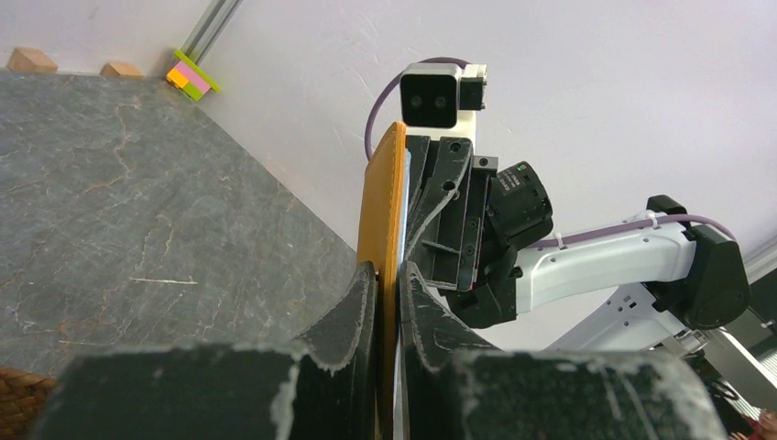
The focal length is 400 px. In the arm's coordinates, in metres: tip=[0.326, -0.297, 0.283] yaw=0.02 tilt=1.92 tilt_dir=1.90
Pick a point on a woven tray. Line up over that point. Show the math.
Woven tray: at (25, 387)
Spot straight below the gripper: below the picture
Gap right in the picture ≈ -0.092 m
Gap up in the picture ≈ 0.030 m
Picture right, in the arm's axes = (cos(yaw), sin(yaw)) = (cos(0.02), sin(0.02)) = (1.000, 0.020)
Picture up, in the arm's axes = (-sin(yaw), cos(yaw)) = (-0.020, 1.000)
Move = gap right × picture right + gap up × picture up = -0.092 × (1.000, 0.020) + 0.030 × (-0.020, 1.000) = (-0.093, 0.028) m
Target = tip + move = (0.326, -0.297) + (-0.093, 0.028) = (0.233, -0.269) m
Distance to move = √((-0.093)² + 0.028²) = 0.097 m
Lined up to begin with (within 0.02 m)? 0.097 ≥ 0.02, so no
